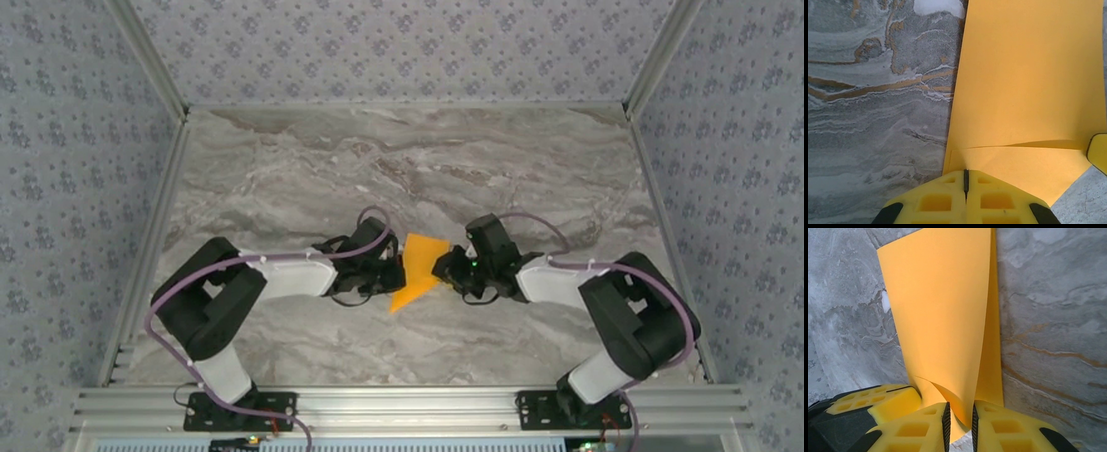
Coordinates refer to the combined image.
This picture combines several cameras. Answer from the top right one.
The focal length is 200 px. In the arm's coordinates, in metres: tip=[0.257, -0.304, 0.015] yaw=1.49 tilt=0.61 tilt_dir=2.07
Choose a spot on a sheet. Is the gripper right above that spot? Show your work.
Sheet: at (1027, 76)
Where the gripper would land: (963, 180)
Gap right in the image ≈ 0.036 m
Gap up in the image ≈ 0.049 m
Image right, in the arm's axes = (cos(yaw), sin(yaw)) = (cos(1.49), sin(1.49)) = (0.081, 0.997)
Image up, in the arm's axes = (-sin(yaw), cos(yaw)) = (-0.997, 0.081)
Move = gap right * image right + gap up * image up = 0.036 * (0.081, 0.997) + 0.049 * (-0.997, 0.081) = (-0.046, 0.040) m
Goal = tip + move = (0.257, -0.304) + (-0.046, 0.040) = (0.211, -0.264) m
Length of the move = sqrt((-0.046)^2 + 0.040^2) = 0.061 m
Lined up (within 0.02 m)? 0.061 >= 0.02, so no
